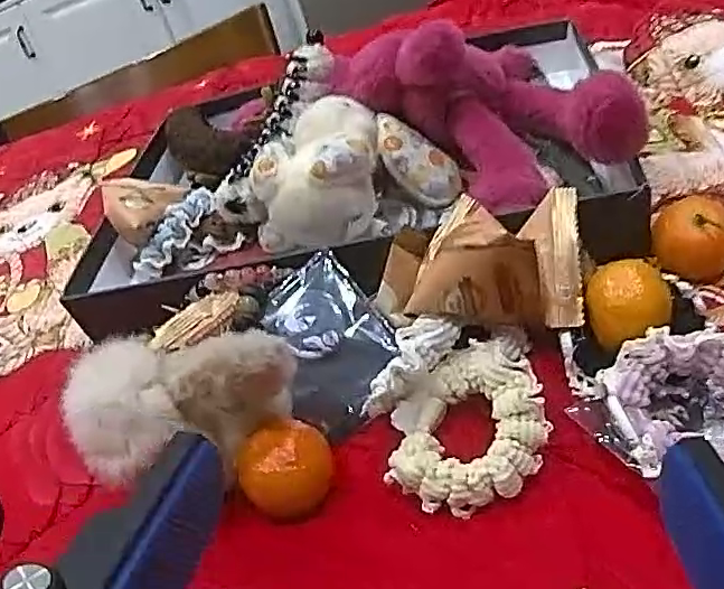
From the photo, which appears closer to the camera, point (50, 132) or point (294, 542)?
point (294, 542)

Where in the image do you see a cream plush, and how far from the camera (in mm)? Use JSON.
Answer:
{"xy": [319, 168], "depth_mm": 317}

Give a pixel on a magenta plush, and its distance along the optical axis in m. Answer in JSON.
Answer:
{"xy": [464, 112], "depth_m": 0.355}

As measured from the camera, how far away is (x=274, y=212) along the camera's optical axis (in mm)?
334

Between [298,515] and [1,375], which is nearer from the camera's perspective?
[298,515]

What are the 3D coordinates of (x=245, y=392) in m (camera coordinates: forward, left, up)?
(0.249, 0.043, -0.036)

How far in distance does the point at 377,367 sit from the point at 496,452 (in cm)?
7.0

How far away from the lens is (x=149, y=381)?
242 mm

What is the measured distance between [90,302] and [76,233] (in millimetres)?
161

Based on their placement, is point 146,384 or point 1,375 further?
point 1,375

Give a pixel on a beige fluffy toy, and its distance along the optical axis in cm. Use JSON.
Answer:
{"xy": [168, 392], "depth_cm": 24.2}

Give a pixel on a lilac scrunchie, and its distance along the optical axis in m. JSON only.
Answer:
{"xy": [711, 386], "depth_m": 0.227}

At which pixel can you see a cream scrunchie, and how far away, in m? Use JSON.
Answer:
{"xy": [470, 431], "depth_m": 0.258}

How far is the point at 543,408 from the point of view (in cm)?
23.8

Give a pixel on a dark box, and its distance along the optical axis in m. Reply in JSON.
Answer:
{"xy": [95, 295], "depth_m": 0.348}

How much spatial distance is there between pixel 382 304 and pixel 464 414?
61 mm

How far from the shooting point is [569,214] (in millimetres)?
268

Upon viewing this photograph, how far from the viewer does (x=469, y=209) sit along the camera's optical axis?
0.288 meters

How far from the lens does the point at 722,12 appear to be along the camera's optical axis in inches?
16.55

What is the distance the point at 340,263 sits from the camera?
30.7 centimetres

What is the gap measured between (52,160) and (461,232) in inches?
19.68

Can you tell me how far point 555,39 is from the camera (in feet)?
1.419

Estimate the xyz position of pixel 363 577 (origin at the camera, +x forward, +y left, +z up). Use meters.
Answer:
(0.230, 0.001, -0.100)
